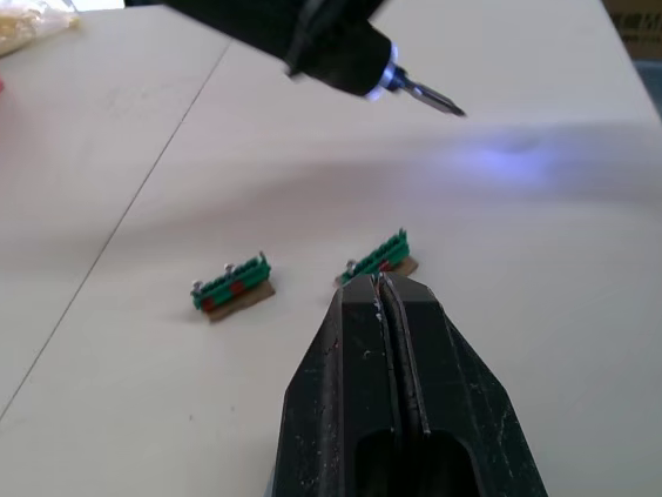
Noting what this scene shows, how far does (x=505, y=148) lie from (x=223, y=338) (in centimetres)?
24.4

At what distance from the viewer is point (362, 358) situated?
0.07 m

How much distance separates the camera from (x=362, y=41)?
0.844 feet

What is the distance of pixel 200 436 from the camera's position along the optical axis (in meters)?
0.23

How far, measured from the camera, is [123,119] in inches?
18.09

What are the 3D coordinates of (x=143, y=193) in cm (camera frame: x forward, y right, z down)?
(37.0, -15.0, -4.4)

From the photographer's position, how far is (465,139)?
357 millimetres

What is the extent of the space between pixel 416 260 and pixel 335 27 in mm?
139

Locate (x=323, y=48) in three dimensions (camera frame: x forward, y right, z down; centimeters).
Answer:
(25.2, -0.4, -10.9)

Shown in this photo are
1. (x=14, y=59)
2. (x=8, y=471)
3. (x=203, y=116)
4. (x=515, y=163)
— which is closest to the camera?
(x=8, y=471)

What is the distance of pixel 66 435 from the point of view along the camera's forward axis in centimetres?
24.0

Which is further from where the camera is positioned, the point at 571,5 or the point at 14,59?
the point at 14,59

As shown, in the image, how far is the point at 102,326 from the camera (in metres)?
0.28

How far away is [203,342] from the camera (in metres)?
0.27

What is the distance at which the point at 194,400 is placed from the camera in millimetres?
243

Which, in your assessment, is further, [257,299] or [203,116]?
[203,116]

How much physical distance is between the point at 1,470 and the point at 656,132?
47.2 cm

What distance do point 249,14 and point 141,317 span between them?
0.614 feet

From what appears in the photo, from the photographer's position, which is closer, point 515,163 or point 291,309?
point 291,309

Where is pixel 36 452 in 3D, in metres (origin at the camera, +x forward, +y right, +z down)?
(0.236, -0.153, 0.106)

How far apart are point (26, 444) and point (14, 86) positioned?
488 millimetres

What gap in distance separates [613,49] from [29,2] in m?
0.72

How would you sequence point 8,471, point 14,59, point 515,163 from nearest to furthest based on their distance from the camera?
1. point 8,471
2. point 515,163
3. point 14,59
